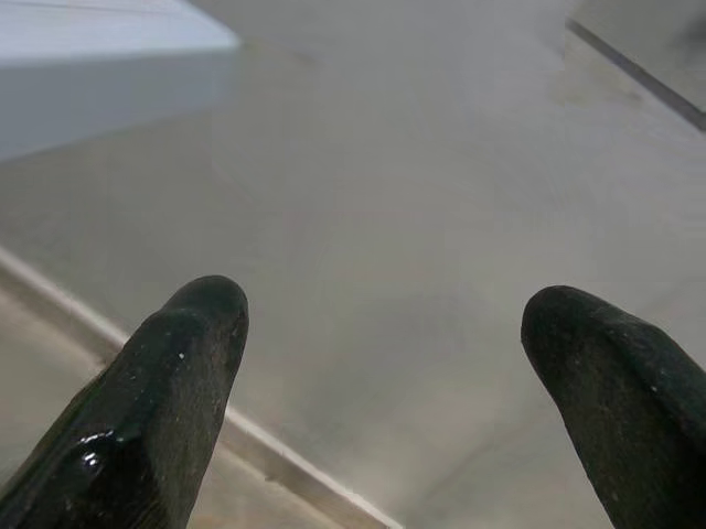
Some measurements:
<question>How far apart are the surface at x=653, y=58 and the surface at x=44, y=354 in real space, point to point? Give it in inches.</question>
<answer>About 38.9 in apart.</answer>
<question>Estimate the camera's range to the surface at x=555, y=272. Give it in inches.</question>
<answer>Roughly 19.4 in from the viewpoint.</answer>
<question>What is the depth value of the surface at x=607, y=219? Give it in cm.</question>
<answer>Roughly 45.2 cm from the viewpoint.</answer>
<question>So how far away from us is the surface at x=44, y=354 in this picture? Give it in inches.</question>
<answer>Approximately 31.8 in.</answer>
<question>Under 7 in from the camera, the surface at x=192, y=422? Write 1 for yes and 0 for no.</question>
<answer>1</answer>
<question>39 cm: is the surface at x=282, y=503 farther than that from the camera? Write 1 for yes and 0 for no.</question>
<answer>1</answer>
